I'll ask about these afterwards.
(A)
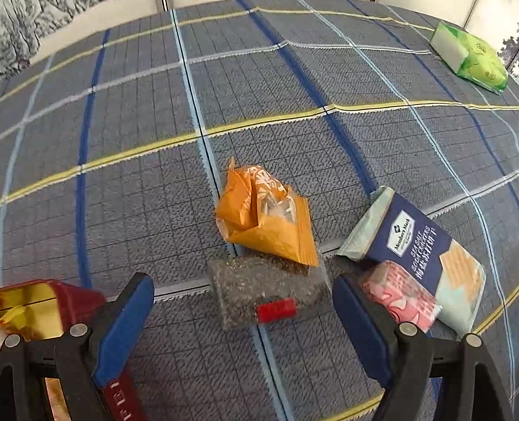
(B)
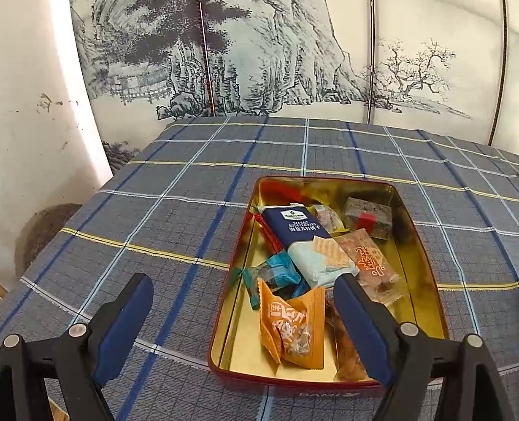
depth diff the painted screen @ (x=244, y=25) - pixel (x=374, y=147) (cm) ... 9.9
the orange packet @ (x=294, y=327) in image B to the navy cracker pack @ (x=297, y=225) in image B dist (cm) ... 11.5
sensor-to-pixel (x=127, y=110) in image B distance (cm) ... 79.4
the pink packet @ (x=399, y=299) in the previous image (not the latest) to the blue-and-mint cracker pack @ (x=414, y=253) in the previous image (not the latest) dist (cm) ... 4.1
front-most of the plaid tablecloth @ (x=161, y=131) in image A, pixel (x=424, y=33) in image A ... plaid tablecloth @ (x=161, y=131) in image A
